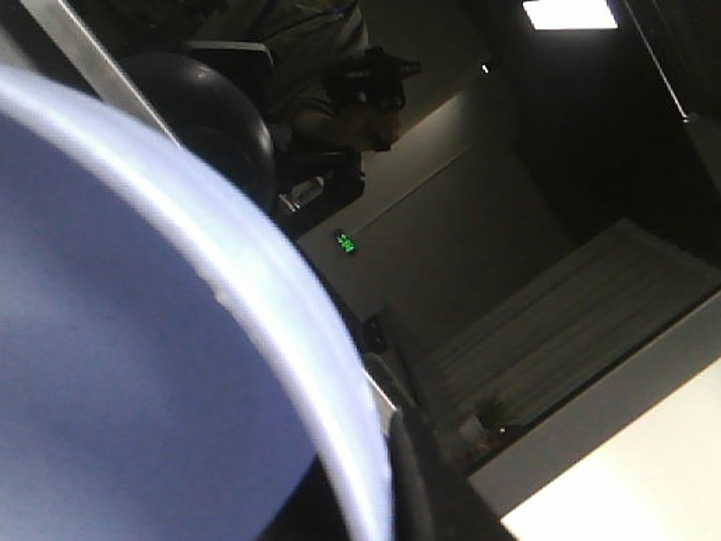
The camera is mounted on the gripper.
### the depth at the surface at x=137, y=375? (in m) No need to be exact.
about 0.16 m

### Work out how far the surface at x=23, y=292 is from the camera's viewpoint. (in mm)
about 156 mm

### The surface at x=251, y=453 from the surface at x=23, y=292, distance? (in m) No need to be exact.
about 0.06 m

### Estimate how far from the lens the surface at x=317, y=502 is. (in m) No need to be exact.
about 0.08 m

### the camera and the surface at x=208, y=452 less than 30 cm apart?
yes

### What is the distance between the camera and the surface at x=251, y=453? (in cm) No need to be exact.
about 15 cm

